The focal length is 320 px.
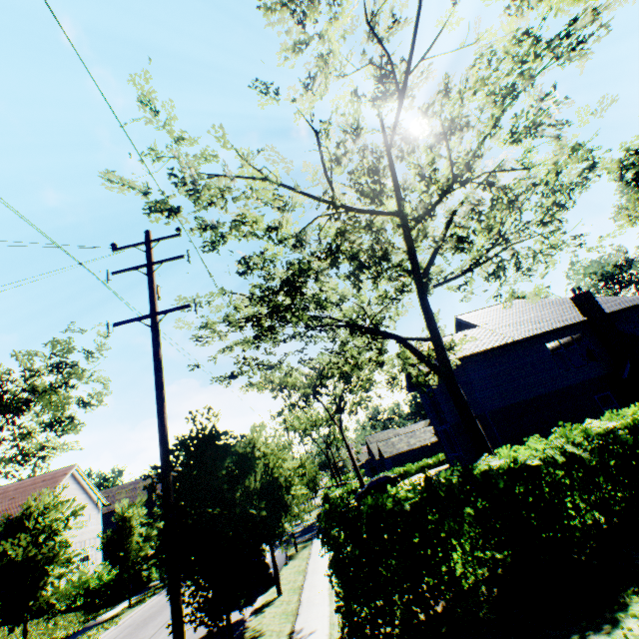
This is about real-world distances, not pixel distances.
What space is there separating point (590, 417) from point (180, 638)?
864 inches

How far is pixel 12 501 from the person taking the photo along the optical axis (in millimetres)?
32312

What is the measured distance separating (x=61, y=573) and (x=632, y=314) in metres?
35.5

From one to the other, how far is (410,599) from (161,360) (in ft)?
26.6

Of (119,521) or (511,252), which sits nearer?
(511,252)

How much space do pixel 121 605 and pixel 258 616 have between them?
17039 mm

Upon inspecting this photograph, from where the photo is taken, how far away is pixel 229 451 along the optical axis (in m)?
8.95

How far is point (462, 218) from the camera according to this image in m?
11.0

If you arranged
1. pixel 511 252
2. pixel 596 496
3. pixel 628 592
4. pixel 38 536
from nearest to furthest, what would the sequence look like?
pixel 628 592 → pixel 596 496 → pixel 511 252 → pixel 38 536

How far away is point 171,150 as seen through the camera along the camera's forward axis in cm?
793

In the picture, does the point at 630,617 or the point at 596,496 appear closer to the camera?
the point at 630,617

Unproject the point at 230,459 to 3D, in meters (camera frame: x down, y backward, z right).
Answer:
(3.90, -8.88, -2.48)

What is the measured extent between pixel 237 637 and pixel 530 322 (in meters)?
23.2

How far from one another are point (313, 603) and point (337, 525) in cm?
633

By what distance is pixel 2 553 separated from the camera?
47.0 feet

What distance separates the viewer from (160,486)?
5731cm

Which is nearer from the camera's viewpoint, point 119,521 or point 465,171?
point 465,171

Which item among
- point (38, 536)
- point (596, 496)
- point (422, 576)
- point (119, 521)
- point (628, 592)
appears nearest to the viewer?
point (628, 592)

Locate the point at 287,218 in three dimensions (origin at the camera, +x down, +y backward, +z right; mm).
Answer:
(-3209, -10117, -1028)

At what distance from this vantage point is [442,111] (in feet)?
26.5

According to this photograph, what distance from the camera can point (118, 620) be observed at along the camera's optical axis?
704 inches

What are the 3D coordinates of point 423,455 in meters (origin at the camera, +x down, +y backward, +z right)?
(20.01, -46.91, 15.32)

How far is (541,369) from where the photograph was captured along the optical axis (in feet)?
64.1
